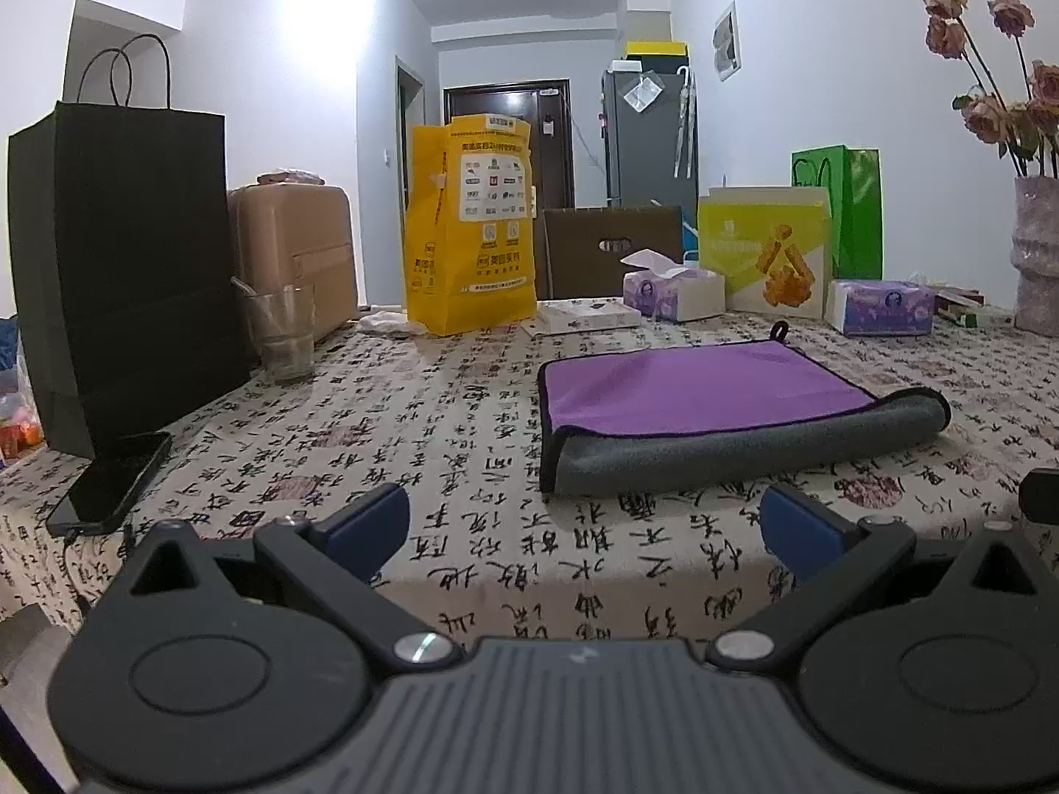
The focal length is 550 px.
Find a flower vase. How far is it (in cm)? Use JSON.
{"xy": [1049, 245], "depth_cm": 57.0}
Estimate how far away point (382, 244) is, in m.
3.23
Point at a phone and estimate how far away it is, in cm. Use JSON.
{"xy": [120, 461], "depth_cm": 32.5}
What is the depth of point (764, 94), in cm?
200.2
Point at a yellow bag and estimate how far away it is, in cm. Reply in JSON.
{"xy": [468, 219], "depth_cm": 71.6}
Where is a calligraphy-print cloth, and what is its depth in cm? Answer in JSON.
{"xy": [440, 415], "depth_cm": 45.6}
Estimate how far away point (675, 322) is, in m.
0.77
